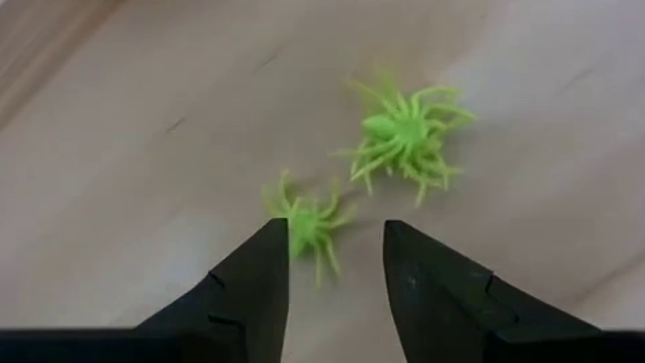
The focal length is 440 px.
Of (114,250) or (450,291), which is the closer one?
(450,291)

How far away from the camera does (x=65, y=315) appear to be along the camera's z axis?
0.132 metres

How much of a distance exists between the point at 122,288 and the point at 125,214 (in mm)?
24

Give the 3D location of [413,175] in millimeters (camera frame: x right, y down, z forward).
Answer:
(24, -2, 117)

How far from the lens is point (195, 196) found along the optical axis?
121mm

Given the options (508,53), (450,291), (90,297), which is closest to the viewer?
(450,291)

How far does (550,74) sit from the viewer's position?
0.111 metres

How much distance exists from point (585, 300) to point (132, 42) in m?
0.143

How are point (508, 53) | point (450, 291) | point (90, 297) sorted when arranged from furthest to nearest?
point (90, 297), point (508, 53), point (450, 291)

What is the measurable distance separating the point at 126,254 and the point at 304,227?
0.054 meters

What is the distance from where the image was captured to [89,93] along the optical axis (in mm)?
113

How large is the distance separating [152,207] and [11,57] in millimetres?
55

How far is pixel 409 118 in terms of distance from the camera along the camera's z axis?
113 mm

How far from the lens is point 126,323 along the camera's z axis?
0.436 ft

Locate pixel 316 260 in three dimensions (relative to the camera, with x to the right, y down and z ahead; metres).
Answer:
(-0.002, 0.022, 0.125)

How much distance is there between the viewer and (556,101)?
11.2 cm

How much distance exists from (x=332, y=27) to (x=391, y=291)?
0.065 meters

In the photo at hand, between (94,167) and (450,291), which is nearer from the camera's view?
(450,291)

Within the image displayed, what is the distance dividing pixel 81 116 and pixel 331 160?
0.228 ft

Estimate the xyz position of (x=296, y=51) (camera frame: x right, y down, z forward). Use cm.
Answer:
(-0.7, -3.3, 11.0)

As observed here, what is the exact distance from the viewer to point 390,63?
0.362 ft

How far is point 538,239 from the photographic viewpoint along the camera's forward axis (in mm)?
123
